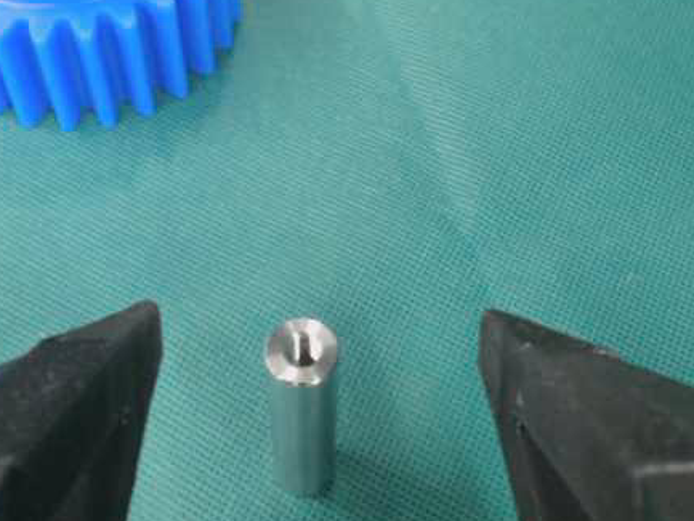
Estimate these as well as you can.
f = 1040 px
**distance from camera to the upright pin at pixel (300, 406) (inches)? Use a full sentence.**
The upright pin at pixel (300, 406) appears at a camera distance of 6.3 in.

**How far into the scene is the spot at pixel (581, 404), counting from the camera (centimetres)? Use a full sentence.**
The camera sees the spot at pixel (581, 404) at a depth of 11.7 cm.

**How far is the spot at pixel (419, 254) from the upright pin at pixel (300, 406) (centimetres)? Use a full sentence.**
Measured point to point, the spot at pixel (419, 254) and the upright pin at pixel (300, 406) are 7.3 cm apart.

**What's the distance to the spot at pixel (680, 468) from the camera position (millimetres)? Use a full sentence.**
The camera is separated from the spot at pixel (680, 468) by 97 mm.

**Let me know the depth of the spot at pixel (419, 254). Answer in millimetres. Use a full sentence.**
Along the camera's viewing axis, the spot at pixel (419, 254) is 226 mm out.

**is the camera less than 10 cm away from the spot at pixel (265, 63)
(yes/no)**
no

